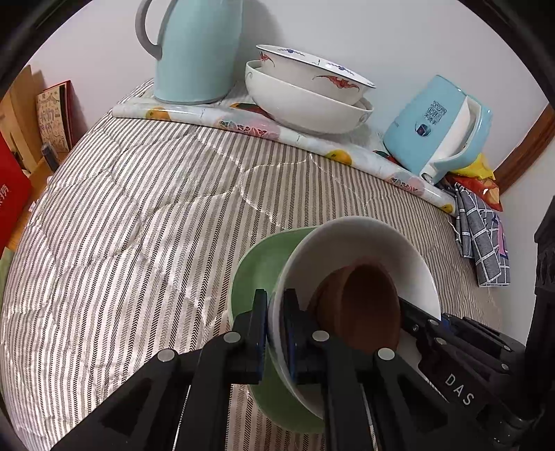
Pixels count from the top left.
The spot at pixel (185,220) and the spot at pixel (120,272): which of them is farther from the lens?
the spot at pixel (185,220)
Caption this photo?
A black gripper handles nested dishes on a striped cloth, with light blue pitchers and more bowls behind.
Which sits further from the lens, the white bowl seen at (364,243) or the spot at pixel (270,333)?
the white bowl seen at (364,243)
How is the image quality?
The photo is evenly lit and mostly sharp.
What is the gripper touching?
a white bowl
